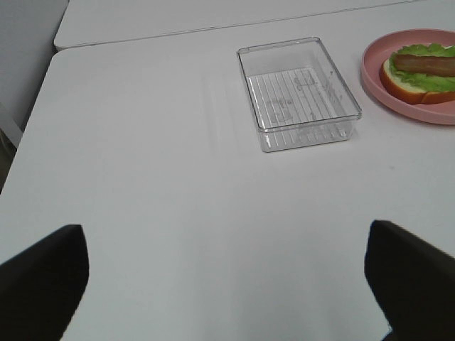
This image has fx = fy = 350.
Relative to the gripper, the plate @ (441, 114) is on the right.
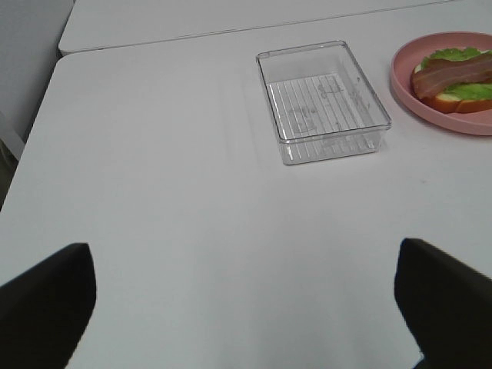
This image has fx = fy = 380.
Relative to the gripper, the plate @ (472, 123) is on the right.
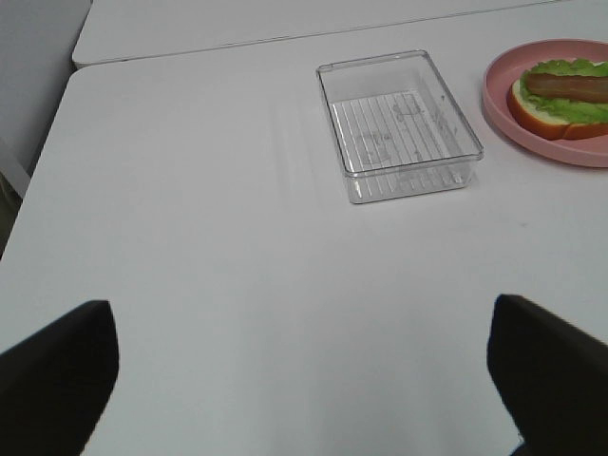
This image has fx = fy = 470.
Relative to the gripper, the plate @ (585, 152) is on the right.
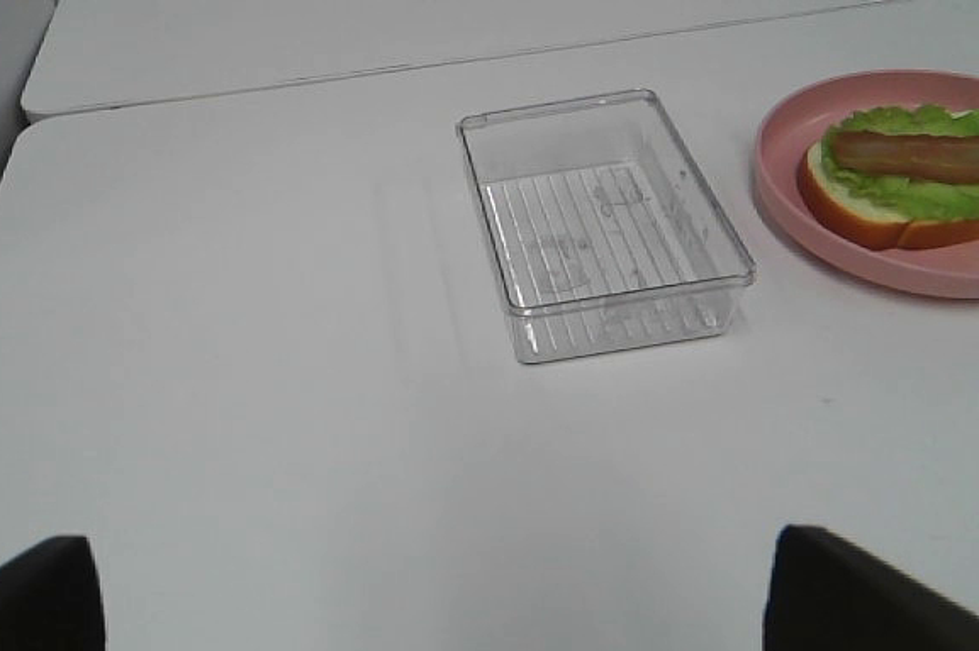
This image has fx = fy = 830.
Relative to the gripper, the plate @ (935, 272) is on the right.
